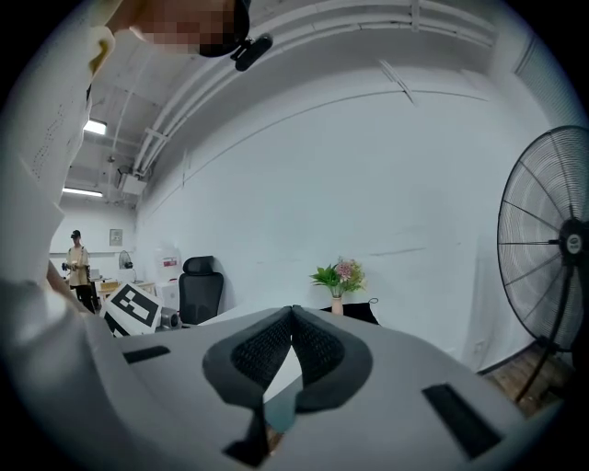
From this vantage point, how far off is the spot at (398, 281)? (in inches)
around 23.4 in
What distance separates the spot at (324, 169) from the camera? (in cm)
around 76.4 cm
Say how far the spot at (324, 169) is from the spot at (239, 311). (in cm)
around 103.0 cm
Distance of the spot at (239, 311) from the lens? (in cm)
around 80.9 cm
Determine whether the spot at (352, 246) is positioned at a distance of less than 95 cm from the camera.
yes
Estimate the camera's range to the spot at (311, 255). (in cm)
around 78.0 cm
